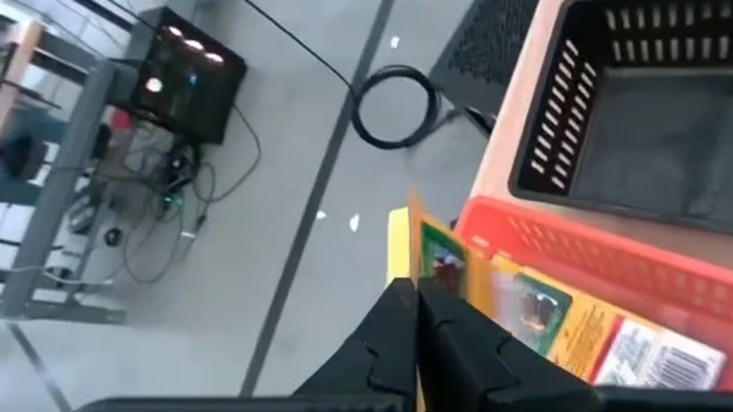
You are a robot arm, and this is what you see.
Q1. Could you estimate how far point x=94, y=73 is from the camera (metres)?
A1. 2.04m

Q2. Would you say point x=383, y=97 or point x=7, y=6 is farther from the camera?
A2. point x=7, y=6

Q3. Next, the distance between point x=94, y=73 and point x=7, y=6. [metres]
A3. 1.27m

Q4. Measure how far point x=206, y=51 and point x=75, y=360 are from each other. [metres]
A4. 1.86m

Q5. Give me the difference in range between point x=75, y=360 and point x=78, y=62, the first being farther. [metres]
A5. 0.47m

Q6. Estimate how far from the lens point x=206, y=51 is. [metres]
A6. 2.20m

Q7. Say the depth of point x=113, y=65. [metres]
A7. 2.03m

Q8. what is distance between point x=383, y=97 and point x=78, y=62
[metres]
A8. 1.46m

